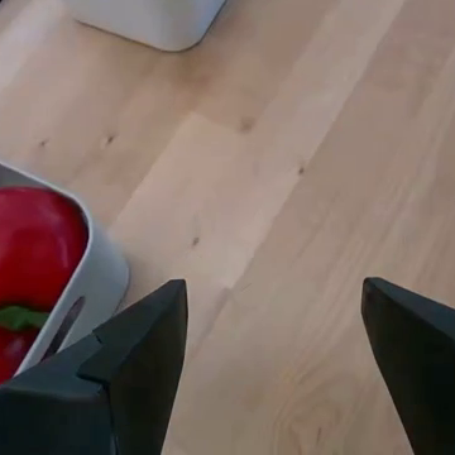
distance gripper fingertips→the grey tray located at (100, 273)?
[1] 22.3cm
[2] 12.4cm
[2]
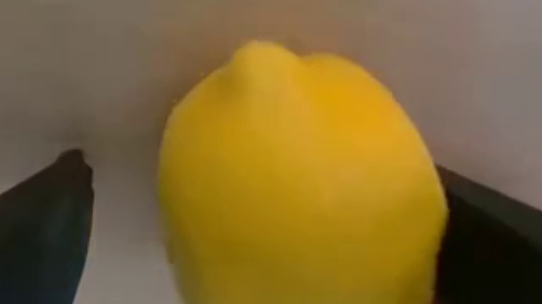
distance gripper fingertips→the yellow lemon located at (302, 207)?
3.3cm
